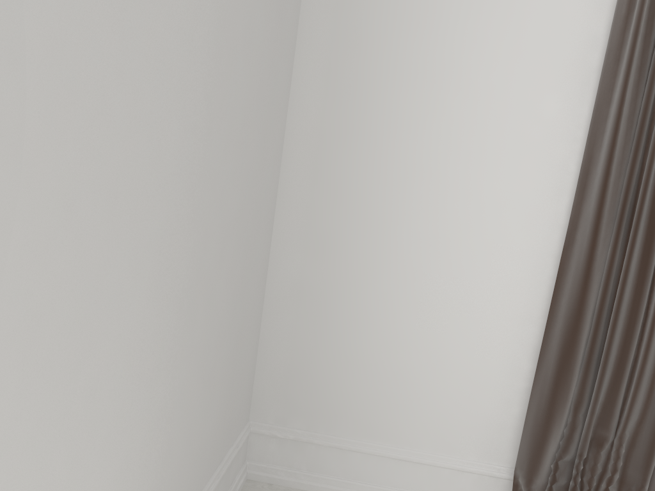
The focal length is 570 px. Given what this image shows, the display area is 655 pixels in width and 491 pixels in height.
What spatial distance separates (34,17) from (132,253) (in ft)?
1.34

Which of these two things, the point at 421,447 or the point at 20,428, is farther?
the point at 421,447

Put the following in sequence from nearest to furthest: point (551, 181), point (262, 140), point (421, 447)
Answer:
1. point (262, 140)
2. point (551, 181)
3. point (421, 447)

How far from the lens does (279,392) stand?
6.72ft

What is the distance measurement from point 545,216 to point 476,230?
0.75 feet

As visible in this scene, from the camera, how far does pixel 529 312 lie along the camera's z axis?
1.92m

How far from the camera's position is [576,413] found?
1.82 m

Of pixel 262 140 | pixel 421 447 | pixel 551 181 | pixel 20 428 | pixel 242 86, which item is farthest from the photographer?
pixel 421 447

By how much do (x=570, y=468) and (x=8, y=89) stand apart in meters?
1.93

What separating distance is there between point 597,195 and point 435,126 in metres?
0.56

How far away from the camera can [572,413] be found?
5.99 feet

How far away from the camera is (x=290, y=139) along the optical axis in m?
1.97

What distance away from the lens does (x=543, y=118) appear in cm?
187

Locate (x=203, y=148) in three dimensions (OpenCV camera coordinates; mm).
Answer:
(-260, -205, 1191)

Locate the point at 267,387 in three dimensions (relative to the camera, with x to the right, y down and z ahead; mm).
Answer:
(-217, 515, 2054)

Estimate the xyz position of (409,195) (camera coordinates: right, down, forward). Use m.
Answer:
(0.28, -0.17, 1.94)

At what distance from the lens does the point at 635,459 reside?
1802 millimetres

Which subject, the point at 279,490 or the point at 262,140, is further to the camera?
the point at 279,490

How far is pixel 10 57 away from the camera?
586mm

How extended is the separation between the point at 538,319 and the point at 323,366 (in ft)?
2.48

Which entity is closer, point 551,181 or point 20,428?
point 20,428

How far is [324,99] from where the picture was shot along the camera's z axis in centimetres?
195

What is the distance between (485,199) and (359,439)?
0.95m
